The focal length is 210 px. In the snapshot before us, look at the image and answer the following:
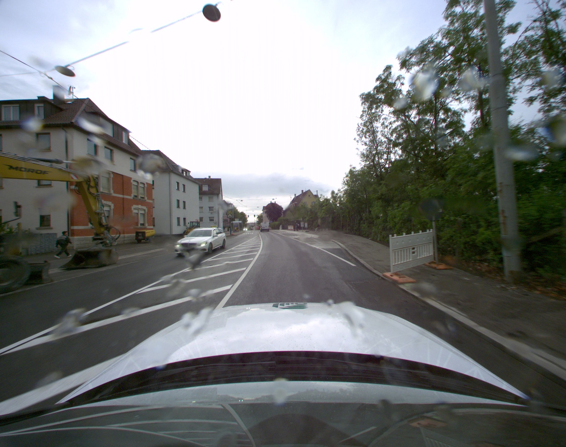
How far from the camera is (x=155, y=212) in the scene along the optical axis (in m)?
32.0

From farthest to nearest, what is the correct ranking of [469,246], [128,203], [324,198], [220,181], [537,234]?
[220,181], [324,198], [128,203], [469,246], [537,234]

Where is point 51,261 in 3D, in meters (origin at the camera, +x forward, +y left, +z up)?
(6.71, 7.47, -1.23)

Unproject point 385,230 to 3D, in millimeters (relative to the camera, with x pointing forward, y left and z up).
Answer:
(13498, -6291, -492)

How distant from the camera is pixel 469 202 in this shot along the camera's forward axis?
6.18m

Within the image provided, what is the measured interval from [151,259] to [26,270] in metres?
4.76

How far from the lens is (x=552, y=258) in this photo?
4.13 meters

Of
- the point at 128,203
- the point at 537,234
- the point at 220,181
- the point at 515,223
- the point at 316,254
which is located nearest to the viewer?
the point at 537,234

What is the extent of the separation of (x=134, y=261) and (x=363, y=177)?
1925 cm

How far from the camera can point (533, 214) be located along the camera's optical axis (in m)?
4.44

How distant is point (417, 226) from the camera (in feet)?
27.9

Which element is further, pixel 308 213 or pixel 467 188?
pixel 308 213

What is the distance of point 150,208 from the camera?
26228 mm

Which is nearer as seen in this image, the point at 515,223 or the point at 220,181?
the point at 515,223

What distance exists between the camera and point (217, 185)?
56851mm

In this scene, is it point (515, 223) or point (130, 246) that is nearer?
point (515, 223)

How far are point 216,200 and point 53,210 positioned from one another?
3791 centimetres

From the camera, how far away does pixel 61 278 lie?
700 centimetres

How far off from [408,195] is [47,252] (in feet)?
78.6

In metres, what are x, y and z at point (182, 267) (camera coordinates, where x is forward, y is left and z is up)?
(7.76, 3.85, -1.65)

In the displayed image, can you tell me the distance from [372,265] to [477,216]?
10.4 ft

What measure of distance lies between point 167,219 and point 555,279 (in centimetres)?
3628

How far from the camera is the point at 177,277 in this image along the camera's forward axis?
6.52 m
